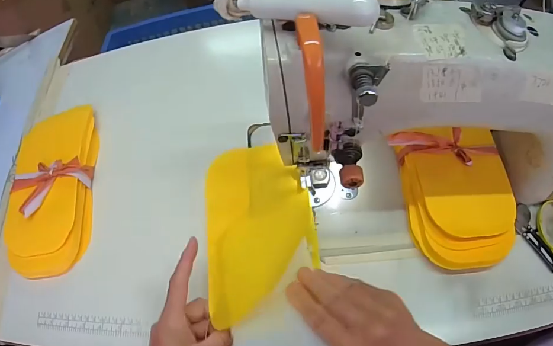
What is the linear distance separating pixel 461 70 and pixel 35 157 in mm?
527

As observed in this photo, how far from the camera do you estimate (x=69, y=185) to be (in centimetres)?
41.6

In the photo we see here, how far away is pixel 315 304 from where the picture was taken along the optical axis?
29.5cm

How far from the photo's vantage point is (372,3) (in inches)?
7.47

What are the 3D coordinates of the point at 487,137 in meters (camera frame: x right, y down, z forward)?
(0.261, -0.049, 0.390)

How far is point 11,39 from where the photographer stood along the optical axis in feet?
2.172

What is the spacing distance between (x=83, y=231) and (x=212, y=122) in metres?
0.256

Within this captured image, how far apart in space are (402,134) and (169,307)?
0.982ft

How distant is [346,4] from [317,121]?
0.250ft

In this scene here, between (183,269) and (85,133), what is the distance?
0.936 feet

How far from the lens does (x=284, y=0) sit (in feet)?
0.697

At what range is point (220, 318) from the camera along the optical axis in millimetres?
311

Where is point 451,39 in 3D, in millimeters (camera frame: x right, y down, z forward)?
(128, -94, 224)

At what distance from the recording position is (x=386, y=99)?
0.817 ft

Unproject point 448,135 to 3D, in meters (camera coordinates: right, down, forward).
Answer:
(0.200, -0.047, 0.386)

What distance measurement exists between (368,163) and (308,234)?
114 millimetres

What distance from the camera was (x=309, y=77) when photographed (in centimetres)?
20.3

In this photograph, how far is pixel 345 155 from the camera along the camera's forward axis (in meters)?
0.294
